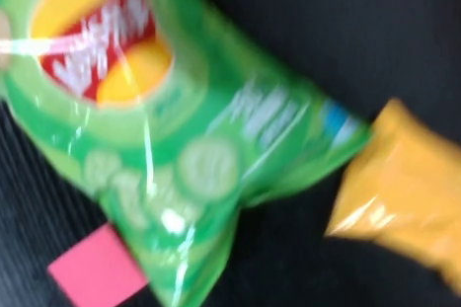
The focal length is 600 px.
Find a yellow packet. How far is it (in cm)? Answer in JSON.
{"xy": [412, 213], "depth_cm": 30.8}
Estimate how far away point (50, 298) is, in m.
0.325
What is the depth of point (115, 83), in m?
0.258
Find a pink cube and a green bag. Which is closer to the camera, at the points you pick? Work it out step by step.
Pink cube: at (98, 272), depth ≈ 30.9 cm
Green bag: at (135, 105), depth ≈ 25.8 cm
Depths: 25.8 < 30.9
Answer: green bag
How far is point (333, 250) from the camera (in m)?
0.317
